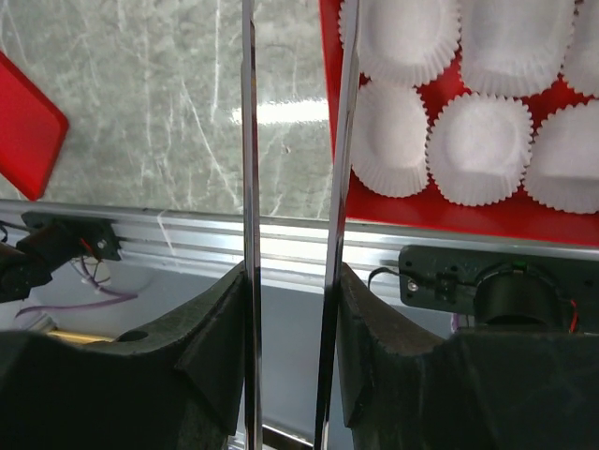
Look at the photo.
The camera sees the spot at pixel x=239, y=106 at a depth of 340mm.
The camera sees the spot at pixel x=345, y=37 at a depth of 236mm.
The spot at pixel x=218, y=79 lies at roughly 333mm from the camera.
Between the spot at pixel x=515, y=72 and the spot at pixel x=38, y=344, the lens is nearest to the spot at pixel x=38, y=344.
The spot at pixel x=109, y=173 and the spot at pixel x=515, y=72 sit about 449mm from each other.
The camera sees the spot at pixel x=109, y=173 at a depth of 464mm.
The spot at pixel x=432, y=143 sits 263mm from the camera.
